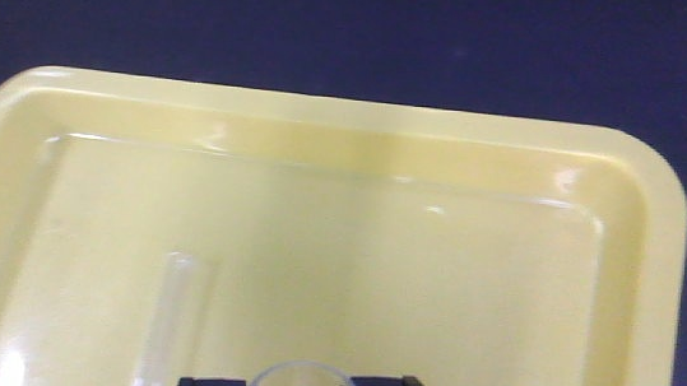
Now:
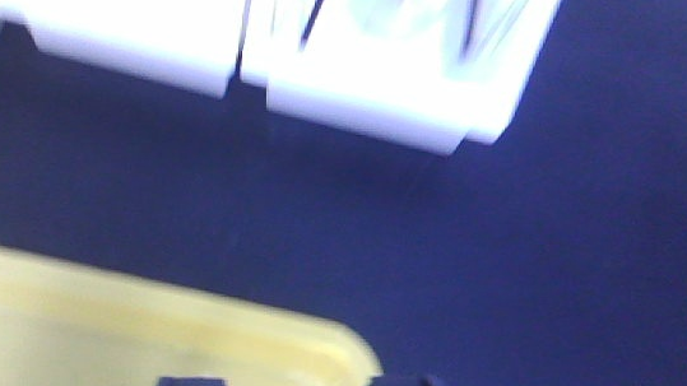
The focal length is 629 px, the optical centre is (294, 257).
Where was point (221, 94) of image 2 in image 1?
out of view
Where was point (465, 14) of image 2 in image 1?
out of view
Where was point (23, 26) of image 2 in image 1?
out of view
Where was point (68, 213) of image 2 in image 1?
[261, 41]
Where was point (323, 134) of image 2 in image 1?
out of view
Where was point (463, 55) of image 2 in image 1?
out of view
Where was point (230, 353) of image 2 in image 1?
[462, 178]
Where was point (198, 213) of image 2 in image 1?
[409, 21]
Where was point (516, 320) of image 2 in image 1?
out of view
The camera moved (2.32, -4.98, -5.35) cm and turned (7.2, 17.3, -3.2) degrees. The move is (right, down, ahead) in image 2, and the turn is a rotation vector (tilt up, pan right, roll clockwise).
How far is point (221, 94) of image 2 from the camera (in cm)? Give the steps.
Match in image 1: out of view, so can't triangulate
Depth ≈ 41.8 cm
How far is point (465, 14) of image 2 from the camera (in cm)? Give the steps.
Match in image 1: out of view, so can't triangulate
Depth ≈ 41.4 cm
